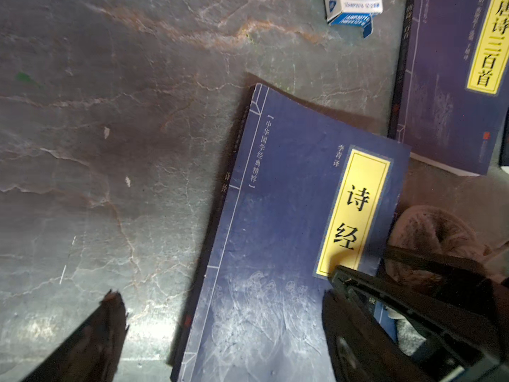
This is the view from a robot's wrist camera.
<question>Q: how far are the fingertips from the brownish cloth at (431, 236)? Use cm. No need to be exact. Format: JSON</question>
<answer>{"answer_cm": 23}</answer>
